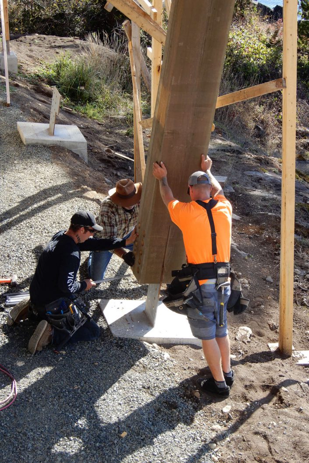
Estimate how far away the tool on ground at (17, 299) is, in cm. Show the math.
Endpoints: (5, 300), (29, 297)
Physical size ≈ 25.0 cm
Size in pixels = √((29 - 5)² + (300 - 297)²) = 24 px
Focal length ≈ 420 px
Depth = focal length · physical size / size in pixels = 420 · 25.0 / 24 = 437.5 cm
